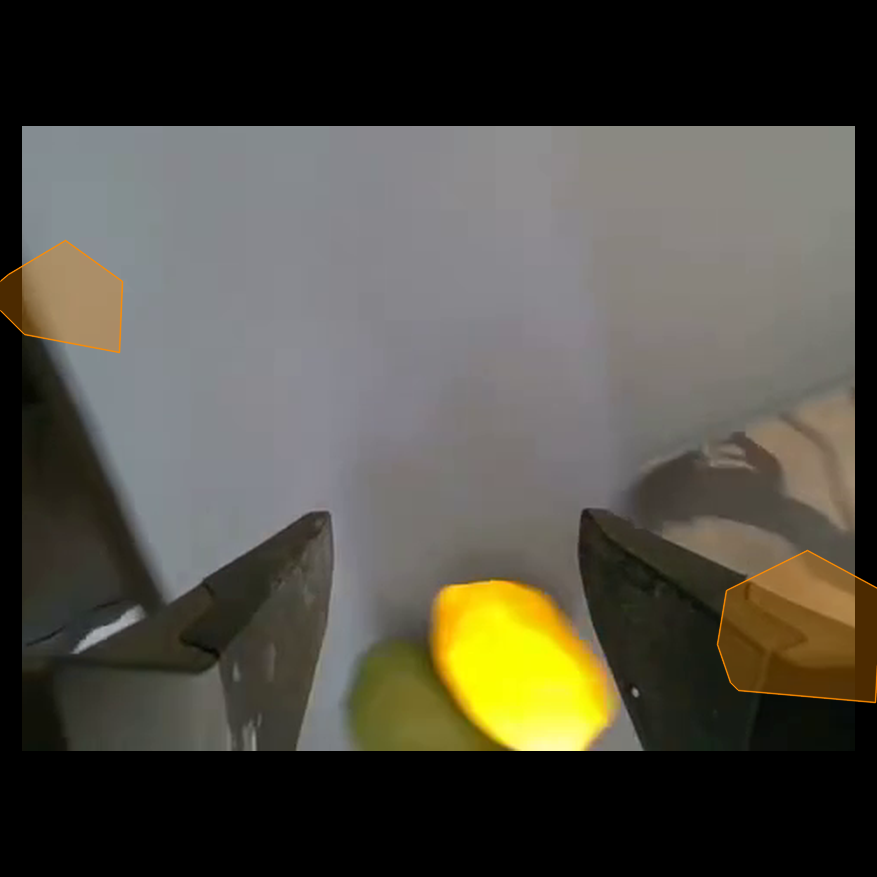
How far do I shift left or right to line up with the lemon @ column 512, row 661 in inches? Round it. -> Right 1 inch.
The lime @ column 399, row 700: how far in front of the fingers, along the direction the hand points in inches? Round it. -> 3 inches.
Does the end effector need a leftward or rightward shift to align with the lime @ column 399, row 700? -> Left.
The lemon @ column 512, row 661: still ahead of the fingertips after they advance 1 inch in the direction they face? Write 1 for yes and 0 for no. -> 1
